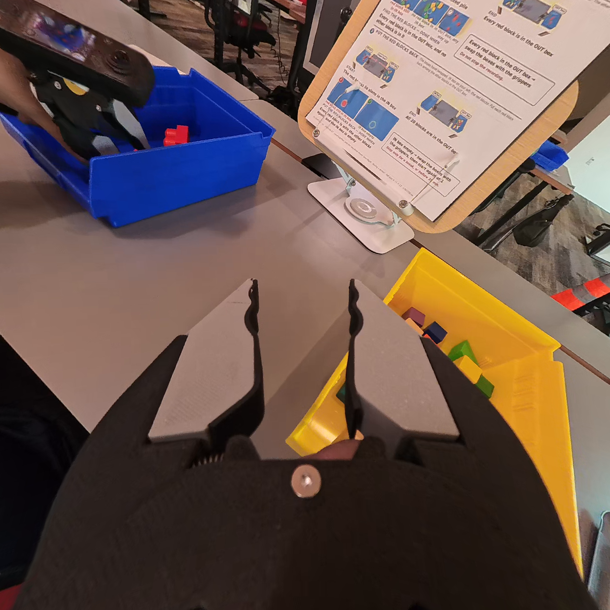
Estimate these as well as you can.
### Could you estimate how far the yellow box at pixel x=515, y=373 is from the camera, in mm? Number only.
345

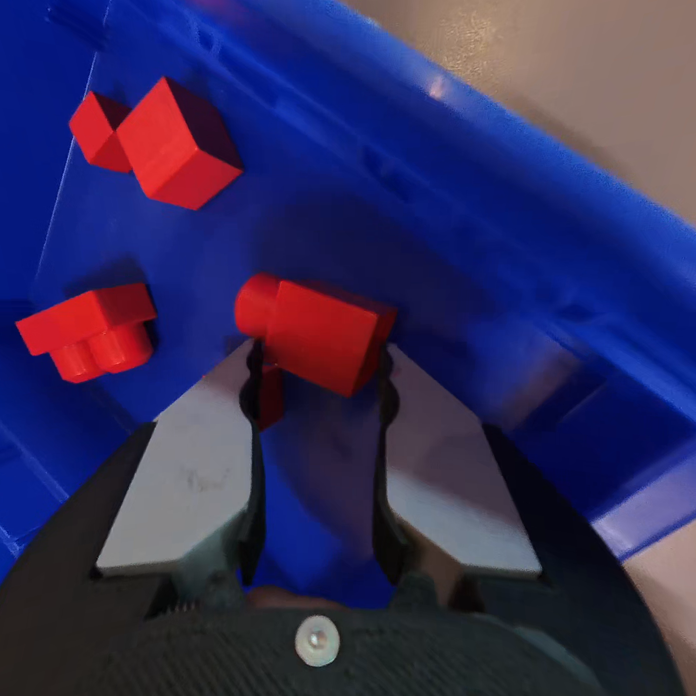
### Could you estimate how far the studded red block at pixel x=318, y=333 is from the camera, in mm? Number only.
136

